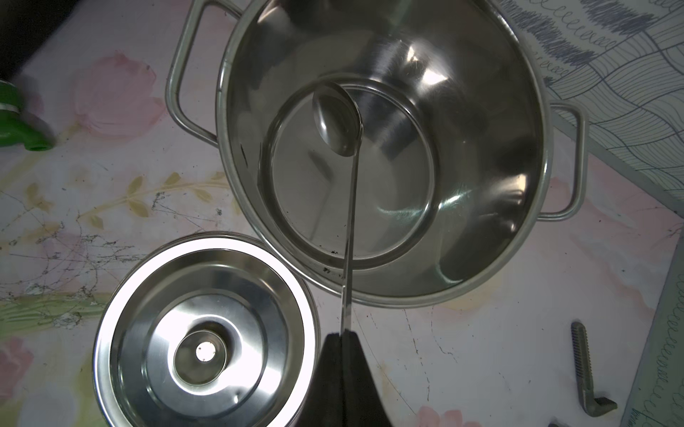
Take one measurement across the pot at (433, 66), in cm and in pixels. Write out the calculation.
True size ≈ 28.4 cm
Edges: (221, 153), (586, 153)
Size in pixels = 586 − 221 = 365 px
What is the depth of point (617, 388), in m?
0.374
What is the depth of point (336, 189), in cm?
34.1
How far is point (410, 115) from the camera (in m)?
0.354
